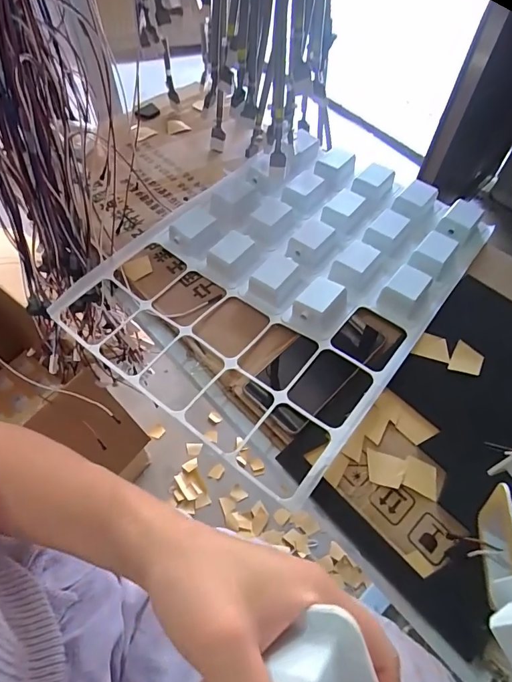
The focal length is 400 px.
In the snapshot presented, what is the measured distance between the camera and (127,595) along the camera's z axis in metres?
0.327

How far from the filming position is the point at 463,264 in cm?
52.9

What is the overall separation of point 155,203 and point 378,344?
37.6cm

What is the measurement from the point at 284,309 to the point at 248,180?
0.751ft

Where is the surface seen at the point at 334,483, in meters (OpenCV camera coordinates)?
(0.075, 0.136, 0.384)

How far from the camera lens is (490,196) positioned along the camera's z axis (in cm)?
147.6

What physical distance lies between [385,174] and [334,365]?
1.087ft

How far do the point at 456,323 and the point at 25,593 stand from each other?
547mm

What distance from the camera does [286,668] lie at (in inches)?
6.38

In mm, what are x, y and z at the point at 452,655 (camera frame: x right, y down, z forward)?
(154, 247, 314)

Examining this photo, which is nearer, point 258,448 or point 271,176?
point 258,448

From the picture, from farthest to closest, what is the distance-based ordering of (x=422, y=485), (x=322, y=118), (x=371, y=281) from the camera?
(x=322, y=118) → (x=371, y=281) → (x=422, y=485)

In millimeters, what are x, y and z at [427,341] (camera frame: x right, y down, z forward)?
(197, 0, 462)

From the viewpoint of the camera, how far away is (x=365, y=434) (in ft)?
1.338

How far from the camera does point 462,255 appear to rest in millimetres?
534

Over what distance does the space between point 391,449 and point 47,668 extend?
324mm

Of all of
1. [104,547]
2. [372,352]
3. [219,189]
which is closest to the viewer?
[104,547]

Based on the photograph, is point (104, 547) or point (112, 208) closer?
point (104, 547)

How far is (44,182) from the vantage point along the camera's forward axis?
42.8 cm

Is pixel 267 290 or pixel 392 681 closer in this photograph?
pixel 392 681

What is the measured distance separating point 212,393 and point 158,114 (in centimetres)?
54.7

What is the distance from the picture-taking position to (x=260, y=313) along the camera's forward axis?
0.487 m

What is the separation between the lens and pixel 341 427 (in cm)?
39.2
